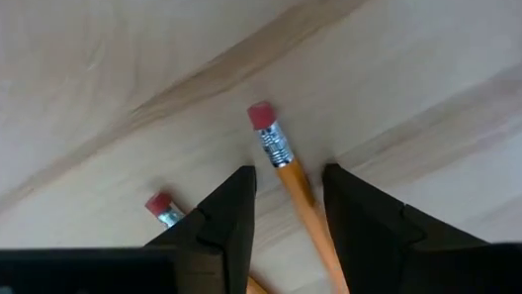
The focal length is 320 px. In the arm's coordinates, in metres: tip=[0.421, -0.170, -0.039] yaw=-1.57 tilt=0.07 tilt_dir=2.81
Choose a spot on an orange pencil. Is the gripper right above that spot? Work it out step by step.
Orange pencil: pixel (262, 116)
Where the gripper would land: (287, 175)
Offset right in the image ≈ -0.009 m
Offset up in the image ≈ 0.024 m
Image right, in the arm's axes = (cos(yaw), sin(yaw)) = (cos(-1.57), sin(-1.57)) = (0.001, -1.000)
Image up, in the arm's axes = (-sin(yaw), cos(yaw)) = (1.000, 0.001)
Move = offset right · image right + offset up · image up = -0.009 · (0.001, -1.000) + 0.024 · (1.000, 0.001) = (0.024, 0.009) m
New position = tip + move = (0.421, -0.170) + (0.024, 0.009) = (0.445, -0.161) m
Length of the move = √(0.024² + 0.009²) = 0.026 m
Lined up (within 0.02 m)? 0.026 ≥ 0.02, so no
